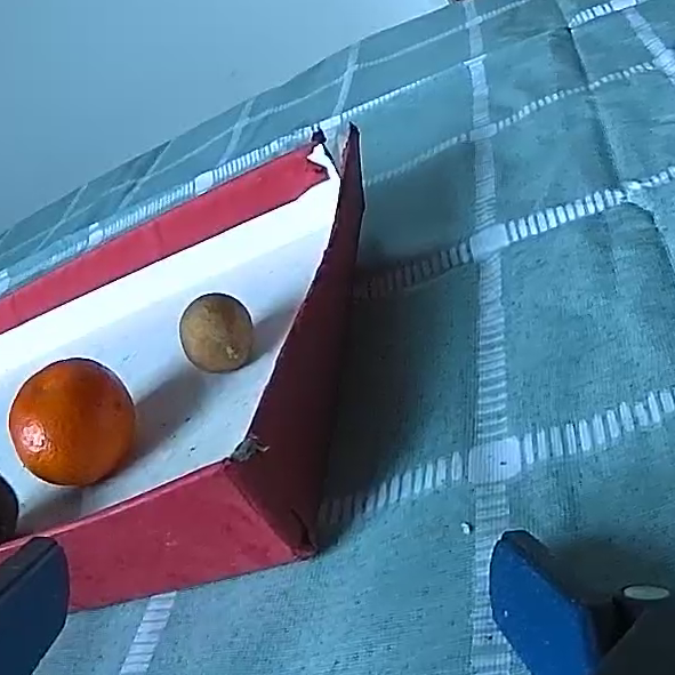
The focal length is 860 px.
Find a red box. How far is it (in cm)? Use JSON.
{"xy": [241, 512], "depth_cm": 19.4}
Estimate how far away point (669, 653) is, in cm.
7.8
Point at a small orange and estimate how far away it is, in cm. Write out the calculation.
Pixel: (70, 414)
Edges: (16, 451), (130, 395)
Apparent size = sqrt((130 - 16)^2 + (451 - 395)^2) = 127 px
Real size ≈ 4.3 cm
Distance = focal length * real size / apparent size = 860 * 4.3 / 127 = 29.1 cm
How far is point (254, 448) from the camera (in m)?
0.192
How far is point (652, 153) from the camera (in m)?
0.270
